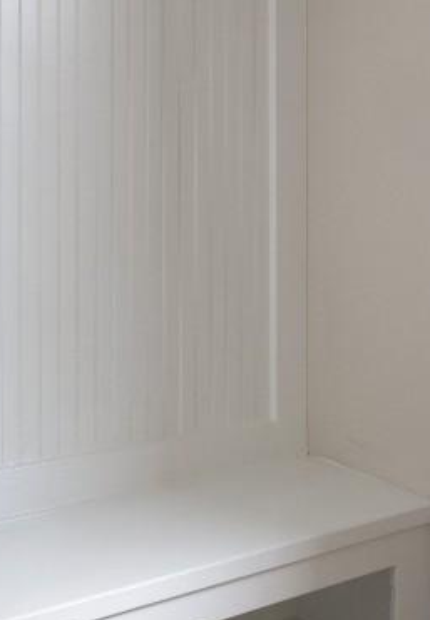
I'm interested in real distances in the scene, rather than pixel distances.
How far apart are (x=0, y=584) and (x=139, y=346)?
590 millimetres

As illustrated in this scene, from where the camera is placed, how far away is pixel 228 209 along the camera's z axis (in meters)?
2.08

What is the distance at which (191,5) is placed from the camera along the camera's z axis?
6.48 ft

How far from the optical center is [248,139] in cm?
209

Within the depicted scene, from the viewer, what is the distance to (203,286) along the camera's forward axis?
207 centimetres

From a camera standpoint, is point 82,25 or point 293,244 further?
point 293,244

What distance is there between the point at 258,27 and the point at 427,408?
2.96ft

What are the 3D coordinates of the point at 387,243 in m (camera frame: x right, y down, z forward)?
(0.36, -0.14, 1.96)

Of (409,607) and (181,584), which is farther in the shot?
(409,607)

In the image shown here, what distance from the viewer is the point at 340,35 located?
2.03 m

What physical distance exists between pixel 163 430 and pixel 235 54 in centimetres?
83

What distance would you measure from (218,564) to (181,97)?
94 cm

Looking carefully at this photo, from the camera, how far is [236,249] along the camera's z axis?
2104mm

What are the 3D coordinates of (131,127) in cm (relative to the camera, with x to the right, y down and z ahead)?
(-17, -37, 193)

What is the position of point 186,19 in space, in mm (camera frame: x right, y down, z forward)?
(-61, -613, 1971)

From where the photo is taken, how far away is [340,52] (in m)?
2.04

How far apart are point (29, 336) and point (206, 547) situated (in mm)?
520

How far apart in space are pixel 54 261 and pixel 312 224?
0.62 metres

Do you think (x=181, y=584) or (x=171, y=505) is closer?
(x=181, y=584)

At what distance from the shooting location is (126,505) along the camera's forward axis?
1.91 metres

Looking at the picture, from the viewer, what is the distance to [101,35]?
1.87 m
